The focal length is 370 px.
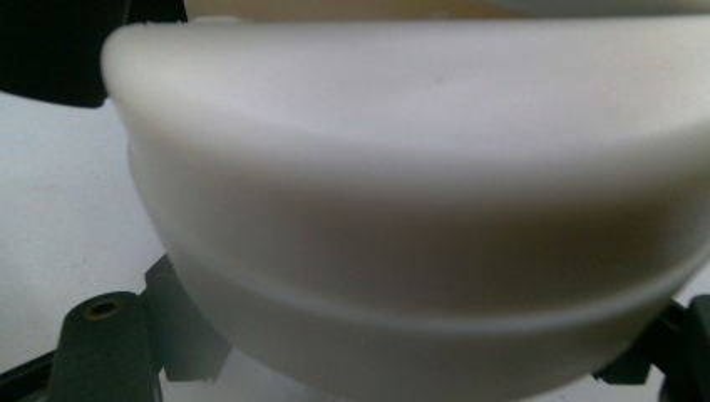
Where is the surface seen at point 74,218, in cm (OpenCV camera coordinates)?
(-14.0, 0.9, 18.1)

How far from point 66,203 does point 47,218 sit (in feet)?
0.039

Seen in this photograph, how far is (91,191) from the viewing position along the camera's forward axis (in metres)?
0.197

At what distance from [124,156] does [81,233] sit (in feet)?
0.222

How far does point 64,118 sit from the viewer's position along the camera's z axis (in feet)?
0.864

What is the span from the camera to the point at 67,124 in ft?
0.835

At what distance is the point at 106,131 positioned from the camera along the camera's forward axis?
0.814ft

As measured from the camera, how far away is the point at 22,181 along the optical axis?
8.02 inches

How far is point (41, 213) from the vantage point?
0.603ft

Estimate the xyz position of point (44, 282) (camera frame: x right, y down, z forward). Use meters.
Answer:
(-0.130, 0.034, 0.152)

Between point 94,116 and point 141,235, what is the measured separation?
0.492ft

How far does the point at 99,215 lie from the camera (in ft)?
0.602

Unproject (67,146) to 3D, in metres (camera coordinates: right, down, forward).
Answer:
(-0.185, -0.035, 0.233)

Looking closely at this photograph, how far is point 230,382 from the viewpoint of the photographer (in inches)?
4.79

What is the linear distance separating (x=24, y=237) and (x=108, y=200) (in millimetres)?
37

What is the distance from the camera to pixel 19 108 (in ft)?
0.901
